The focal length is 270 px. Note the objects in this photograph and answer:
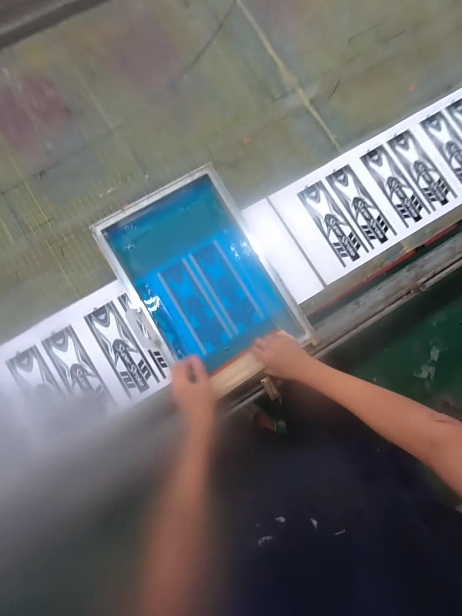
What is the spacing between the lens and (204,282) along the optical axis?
79.2 cm

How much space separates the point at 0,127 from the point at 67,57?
0.318 meters

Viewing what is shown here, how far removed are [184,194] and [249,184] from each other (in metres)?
0.202

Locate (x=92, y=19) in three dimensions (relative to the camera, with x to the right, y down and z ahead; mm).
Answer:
(-464, -965, 893)

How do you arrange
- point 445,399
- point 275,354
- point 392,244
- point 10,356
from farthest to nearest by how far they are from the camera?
point 445,399 → point 392,244 → point 10,356 → point 275,354

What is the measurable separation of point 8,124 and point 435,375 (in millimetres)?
2352

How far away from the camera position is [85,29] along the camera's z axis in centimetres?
88.8

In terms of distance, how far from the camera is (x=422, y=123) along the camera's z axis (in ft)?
2.908

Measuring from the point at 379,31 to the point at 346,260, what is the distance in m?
0.801

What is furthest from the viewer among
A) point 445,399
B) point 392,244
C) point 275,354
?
point 445,399

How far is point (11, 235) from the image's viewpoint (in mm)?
809

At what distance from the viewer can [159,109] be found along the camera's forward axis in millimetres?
856

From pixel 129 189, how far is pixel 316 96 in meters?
0.682

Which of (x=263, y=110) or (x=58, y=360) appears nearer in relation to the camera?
(x=58, y=360)

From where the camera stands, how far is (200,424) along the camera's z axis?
1.940 ft

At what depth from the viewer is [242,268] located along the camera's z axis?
0.793 meters

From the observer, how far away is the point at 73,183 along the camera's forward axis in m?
0.829

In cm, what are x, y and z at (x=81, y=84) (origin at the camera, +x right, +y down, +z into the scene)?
(-48.0, -72.0, 85.8)

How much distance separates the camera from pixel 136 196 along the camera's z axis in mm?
829

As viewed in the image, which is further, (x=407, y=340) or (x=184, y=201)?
(x=407, y=340)

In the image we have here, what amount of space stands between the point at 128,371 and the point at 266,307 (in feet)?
1.432

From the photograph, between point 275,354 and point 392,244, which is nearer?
point 275,354

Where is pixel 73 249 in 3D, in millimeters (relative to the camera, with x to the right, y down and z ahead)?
(-476, -176, 808)
